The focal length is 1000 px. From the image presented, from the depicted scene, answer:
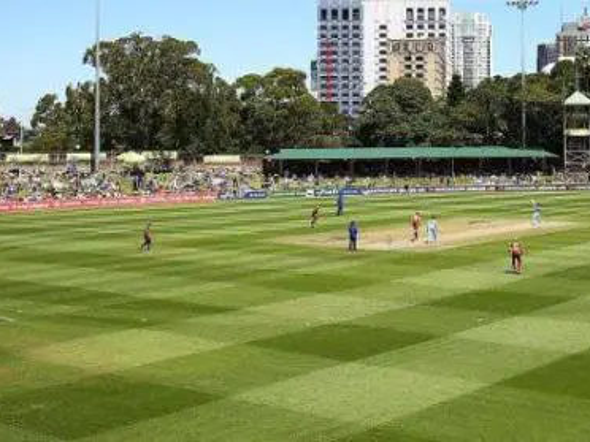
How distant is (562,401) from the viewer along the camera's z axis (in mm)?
16352

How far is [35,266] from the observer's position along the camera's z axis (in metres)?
39.6

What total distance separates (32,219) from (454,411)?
181ft

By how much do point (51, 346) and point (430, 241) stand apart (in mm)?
21887

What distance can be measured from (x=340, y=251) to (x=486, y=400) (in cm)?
2410

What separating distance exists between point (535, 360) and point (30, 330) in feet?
41.5

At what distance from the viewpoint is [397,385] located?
18.1 meters

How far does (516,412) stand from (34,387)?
9.09 metres

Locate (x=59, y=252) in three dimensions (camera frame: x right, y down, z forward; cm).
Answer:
(-966, 133, 4468)

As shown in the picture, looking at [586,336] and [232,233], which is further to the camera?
[232,233]

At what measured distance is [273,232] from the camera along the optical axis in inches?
2040

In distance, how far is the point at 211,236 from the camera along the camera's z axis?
50264 mm

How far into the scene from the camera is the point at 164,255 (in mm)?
41835

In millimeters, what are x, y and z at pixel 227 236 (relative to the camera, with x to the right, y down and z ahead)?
(-3140, 768, 49890)

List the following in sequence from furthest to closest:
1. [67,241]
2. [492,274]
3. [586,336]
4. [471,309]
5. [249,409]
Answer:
[67,241] → [492,274] → [471,309] → [586,336] → [249,409]

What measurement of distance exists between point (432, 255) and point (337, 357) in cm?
1756

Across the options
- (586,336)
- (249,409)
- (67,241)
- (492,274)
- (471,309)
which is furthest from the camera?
(67,241)

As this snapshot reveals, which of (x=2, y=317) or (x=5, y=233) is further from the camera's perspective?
(x=5, y=233)

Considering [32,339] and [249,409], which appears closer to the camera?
[249,409]

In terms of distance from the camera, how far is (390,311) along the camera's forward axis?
26041mm

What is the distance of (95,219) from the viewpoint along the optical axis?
6695 centimetres

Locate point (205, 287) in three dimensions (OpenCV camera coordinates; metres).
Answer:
(-2.67, 2.05, 31.87)

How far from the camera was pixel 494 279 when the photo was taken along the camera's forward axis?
31.0 metres
